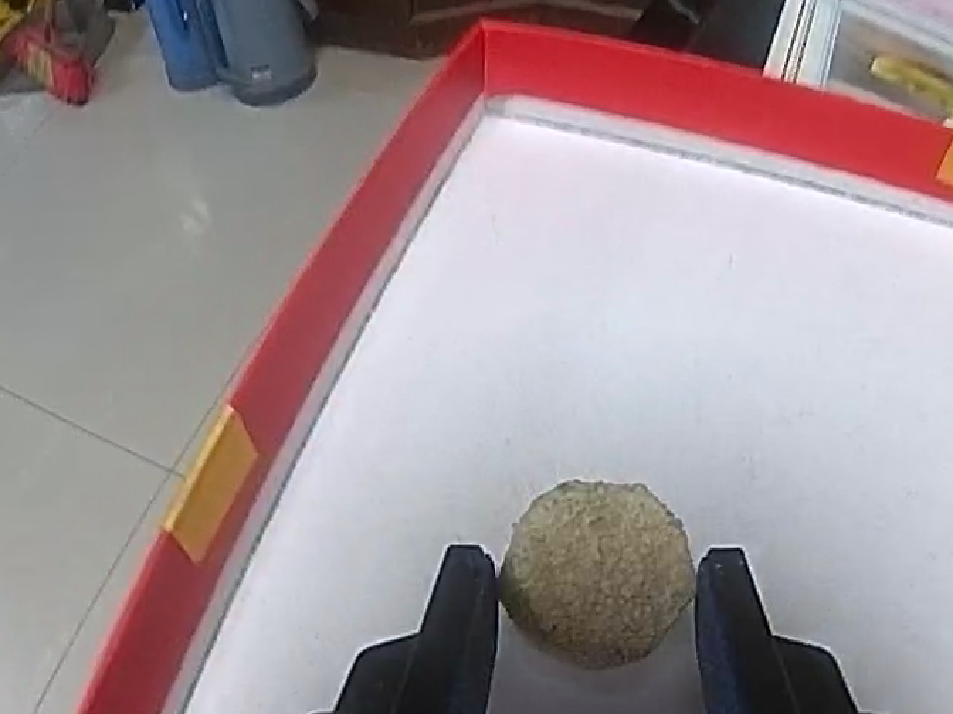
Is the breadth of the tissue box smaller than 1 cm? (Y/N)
I'd need a view that shows the tissue box, and this one doesn't.
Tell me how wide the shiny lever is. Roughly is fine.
I can't tell, because I don't see any shiny lever.
Where in the image can you see the beige ball?
(593, 573)
